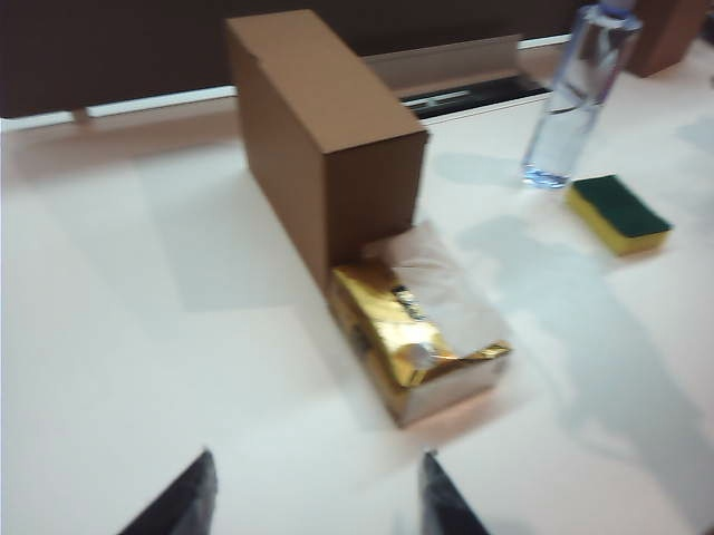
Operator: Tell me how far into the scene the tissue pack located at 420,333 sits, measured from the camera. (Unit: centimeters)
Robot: about 39.5 centimeters
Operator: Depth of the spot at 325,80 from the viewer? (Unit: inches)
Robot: about 16.9 inches
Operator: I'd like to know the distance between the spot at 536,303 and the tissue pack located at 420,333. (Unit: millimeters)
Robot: about 176 millimeters
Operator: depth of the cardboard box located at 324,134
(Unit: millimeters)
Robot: about 376 millimeters
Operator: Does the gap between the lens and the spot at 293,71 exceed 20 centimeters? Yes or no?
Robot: yes
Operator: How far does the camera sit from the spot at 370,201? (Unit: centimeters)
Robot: about 41.5 centimeters
